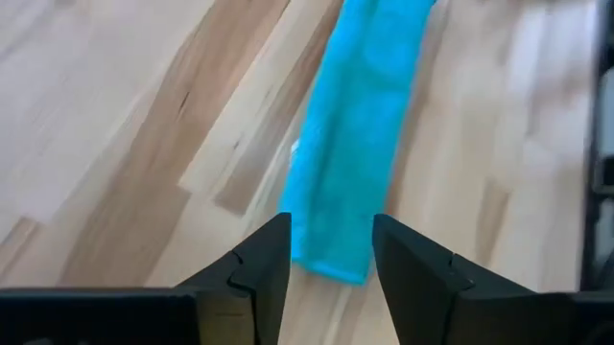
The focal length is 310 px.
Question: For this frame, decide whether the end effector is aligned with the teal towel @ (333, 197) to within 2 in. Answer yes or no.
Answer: Yes.

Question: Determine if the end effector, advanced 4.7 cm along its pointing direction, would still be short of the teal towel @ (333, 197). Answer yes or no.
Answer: Yes.

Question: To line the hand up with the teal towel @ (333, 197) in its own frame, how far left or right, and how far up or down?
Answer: 0.2 in to the right, 1.1 in down.

